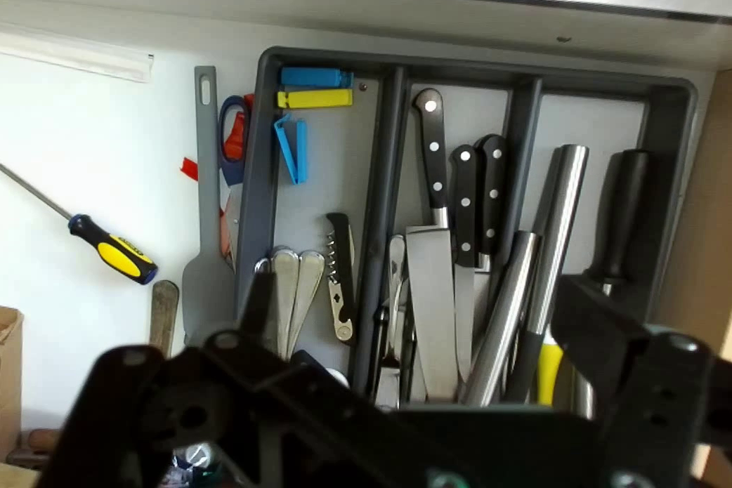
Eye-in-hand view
- Starting at the screwdriver @ column 123, row 257 in the picture, which direction, left or right, leads horizontally to the black handle @ column 629, row 167?
- Right
- Knock the black handle @ column 629, row 167 into the screwdriver @ column 123, row 257: which way does the screwdriver @ column 123, row 257 go on camera, right or left?
- Left
- Which is nearer to bumping into the bottom border of the picture: the black handle @ column 629, row 167 or the screwdriver @ column 123, row 257?
- The screwdriver
